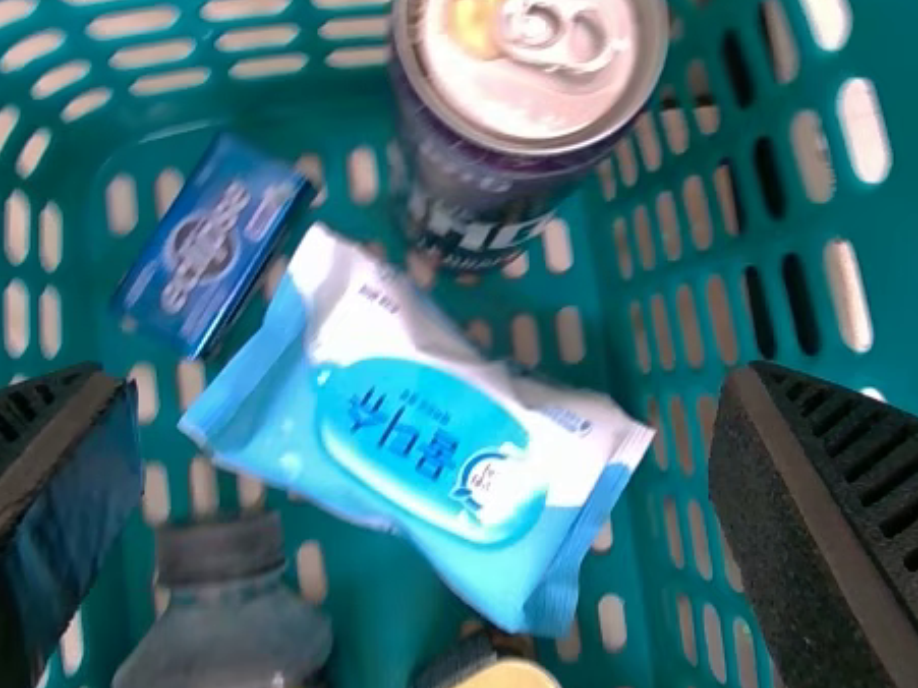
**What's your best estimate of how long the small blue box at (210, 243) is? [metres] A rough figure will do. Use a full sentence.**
At full length, the small blue box at (210, 243) measures close to 0.08 metres.

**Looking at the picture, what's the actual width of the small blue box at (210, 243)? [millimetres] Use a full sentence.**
The real-world width of the small blue box at (210, 243) is close to 39 millimetres.

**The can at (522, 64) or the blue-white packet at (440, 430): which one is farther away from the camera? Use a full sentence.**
Checking the can at (522, 64) against the blue-white packet at (440, 430), the farther from the camera turns out to be the blue-white packet.

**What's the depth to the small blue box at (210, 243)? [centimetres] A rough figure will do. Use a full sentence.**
The range from the camera to the small blue box at (210, 243) is 28 centimetres.

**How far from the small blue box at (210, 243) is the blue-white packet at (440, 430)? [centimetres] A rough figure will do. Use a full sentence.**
The segment joining the blue-white packet at (440, 430) and the small blue box at (210, 243) has a length of 11 centimetres.

